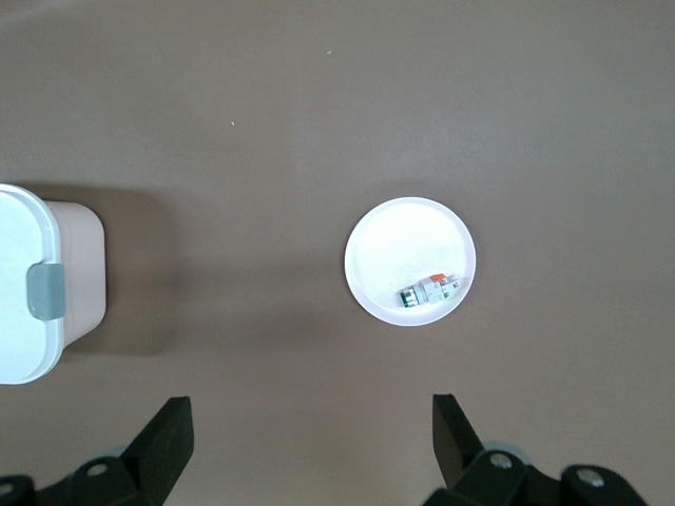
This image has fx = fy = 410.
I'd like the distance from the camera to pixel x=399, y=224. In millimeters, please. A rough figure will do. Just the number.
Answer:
583
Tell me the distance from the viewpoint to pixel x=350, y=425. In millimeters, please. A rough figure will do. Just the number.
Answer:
631
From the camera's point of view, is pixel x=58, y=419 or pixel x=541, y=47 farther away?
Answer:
pixel x=58, y=419
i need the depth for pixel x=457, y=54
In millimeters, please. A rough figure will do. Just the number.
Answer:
556
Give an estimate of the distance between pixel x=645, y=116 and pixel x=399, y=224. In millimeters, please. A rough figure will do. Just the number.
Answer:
365
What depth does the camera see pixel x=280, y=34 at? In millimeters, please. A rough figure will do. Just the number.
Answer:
564
